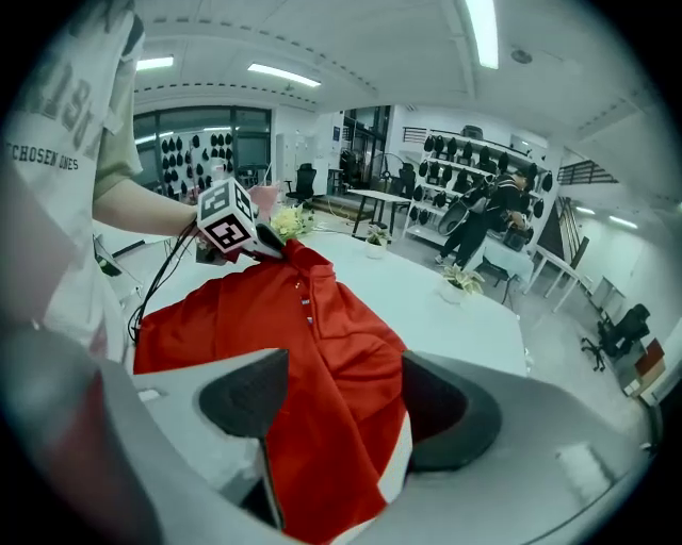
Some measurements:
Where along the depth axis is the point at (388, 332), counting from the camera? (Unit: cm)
Approximately 21.1 centimeters.

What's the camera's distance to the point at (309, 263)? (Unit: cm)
That's 30.6 centimeters.

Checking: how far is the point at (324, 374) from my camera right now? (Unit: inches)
Around 5.7 inches.

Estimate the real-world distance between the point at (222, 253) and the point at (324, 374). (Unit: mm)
It comes to 250 millimeters.

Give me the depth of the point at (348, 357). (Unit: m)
That's 0.168 meters.

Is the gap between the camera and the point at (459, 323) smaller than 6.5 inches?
no

